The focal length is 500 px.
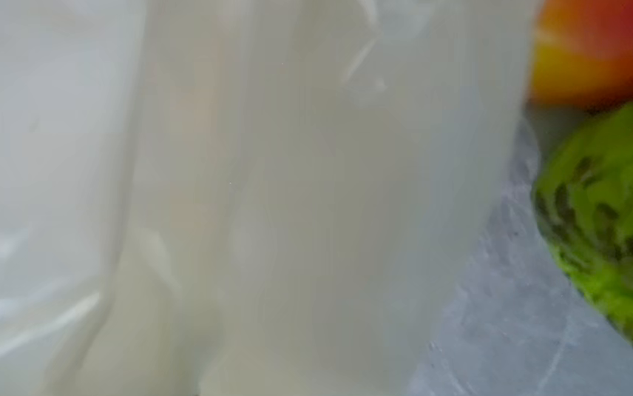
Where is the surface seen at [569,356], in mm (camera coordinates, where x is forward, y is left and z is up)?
(262, -103, -62)

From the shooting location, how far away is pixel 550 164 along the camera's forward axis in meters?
0.170

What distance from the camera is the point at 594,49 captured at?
0.520 feet

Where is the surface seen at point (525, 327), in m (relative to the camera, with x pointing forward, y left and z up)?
(0.261, -0.086, -0.051)

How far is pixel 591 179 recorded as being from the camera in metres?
0.156

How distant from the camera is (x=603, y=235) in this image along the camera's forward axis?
15.7 cm

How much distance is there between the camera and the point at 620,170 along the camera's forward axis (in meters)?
0.152

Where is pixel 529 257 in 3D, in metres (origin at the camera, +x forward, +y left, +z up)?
(0.258, -0.088, -0.023)

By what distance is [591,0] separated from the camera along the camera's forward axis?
0.155 metres

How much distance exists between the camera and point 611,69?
163 mm

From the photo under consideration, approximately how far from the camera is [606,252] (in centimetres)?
15.9

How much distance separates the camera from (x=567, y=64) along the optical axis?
0.523ft
